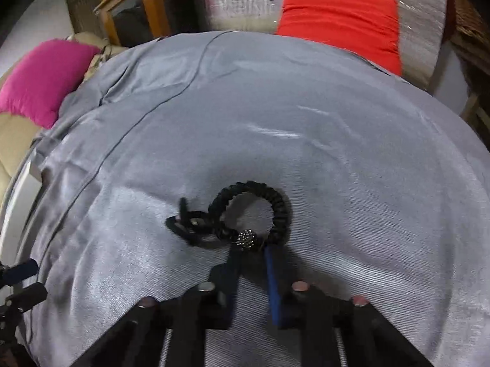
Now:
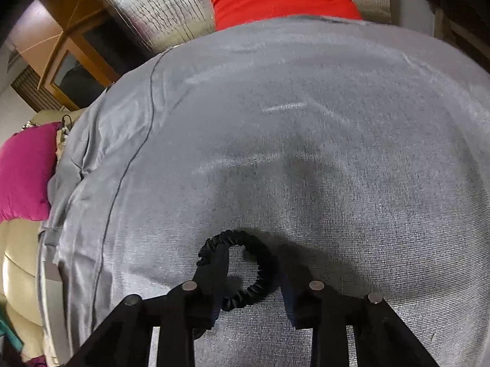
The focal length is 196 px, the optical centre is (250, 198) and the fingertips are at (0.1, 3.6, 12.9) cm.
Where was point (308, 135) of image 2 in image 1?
[324, 133]
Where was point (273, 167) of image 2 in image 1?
[290, 142]
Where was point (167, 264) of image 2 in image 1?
[169, 185]
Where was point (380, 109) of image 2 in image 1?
[386, 138]
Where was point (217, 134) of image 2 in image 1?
[249, 108]
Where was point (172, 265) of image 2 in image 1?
[174, 187]
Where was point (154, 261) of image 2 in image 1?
[156, 181]
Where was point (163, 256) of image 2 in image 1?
[167, 178]
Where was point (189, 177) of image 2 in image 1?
[215, 129]
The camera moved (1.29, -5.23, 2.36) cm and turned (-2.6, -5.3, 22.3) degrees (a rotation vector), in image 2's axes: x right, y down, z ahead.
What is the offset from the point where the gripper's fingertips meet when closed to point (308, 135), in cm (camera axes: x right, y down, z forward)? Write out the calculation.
In image 1: (324, 133)
Lens distortion: too large to triangulate
Estimated depth ~ 15.4 cm
Right of the camera ~ 4.9 cm
Down from the camera ~ -5.3 cm
Offset = (right, down, depth) - fingertips = (4.9, -5.3, 15.4) - (0.1, 3.6, 12.9) = (4.8, -8.9, 2.5) cm
Between the fingers? no
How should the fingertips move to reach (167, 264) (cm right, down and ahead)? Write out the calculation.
In image 1: (169, 185)
Lens distortion: too large to triangulate
Estimated depth ~ 15.5 cm
Right of the camera ~ -7.3 cm
Down from the camera ~ 5.9 cm
Offset = (right, down, depth) - fingertips = (-7.3, 5.9, 15.5) - (0.1, 3.6, 12.9) = (-7.4, 2.3, 2.6) cm
Between the fingers? no
